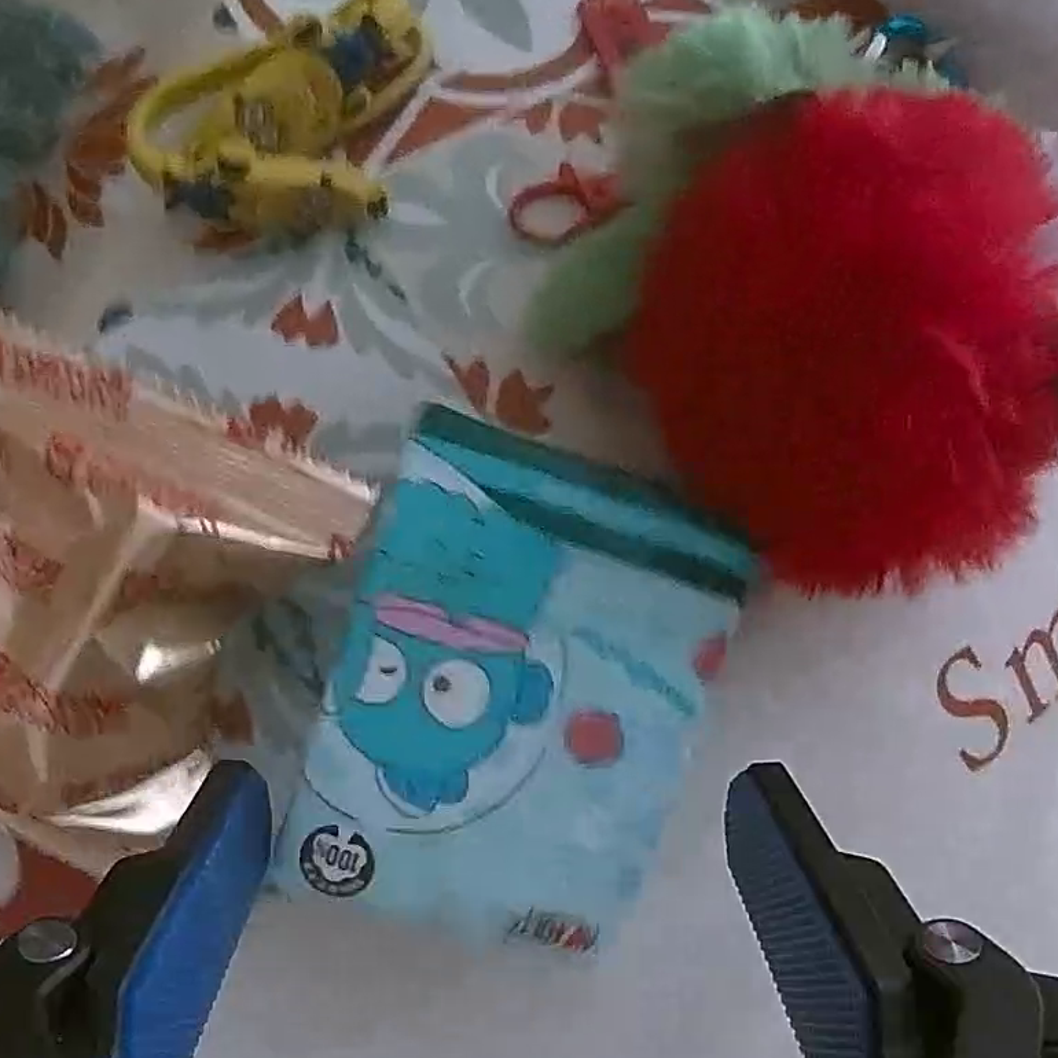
The width across the blue cartoon packet at pixel (542, 627) works out to 50 mm.
Seen from the camera, the blue cartoon packet at pixel (542, 627) lies at a depth of 112 mm.
